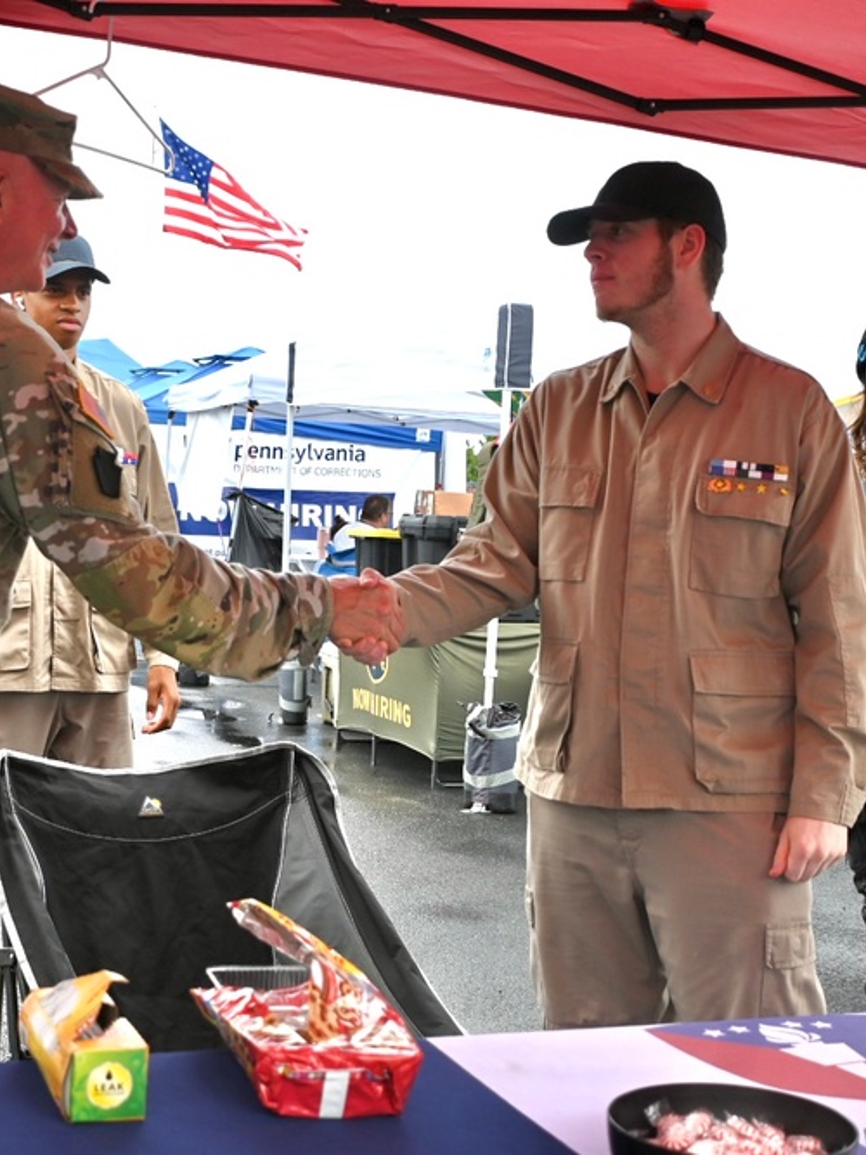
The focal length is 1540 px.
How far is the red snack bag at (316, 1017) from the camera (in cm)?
168.4
